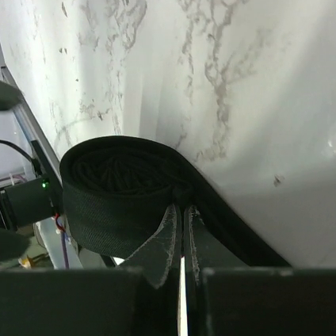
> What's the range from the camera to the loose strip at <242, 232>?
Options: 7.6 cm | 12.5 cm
12.5 cm
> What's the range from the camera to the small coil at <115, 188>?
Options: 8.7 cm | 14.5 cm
14.5 cm
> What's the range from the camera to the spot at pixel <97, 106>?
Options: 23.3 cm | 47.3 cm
23.3 cm
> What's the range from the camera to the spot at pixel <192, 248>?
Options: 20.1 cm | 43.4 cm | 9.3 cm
9.3 cm
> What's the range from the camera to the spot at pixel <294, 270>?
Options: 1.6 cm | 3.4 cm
3.4 cm
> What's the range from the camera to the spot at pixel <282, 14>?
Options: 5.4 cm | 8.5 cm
8.5 cm
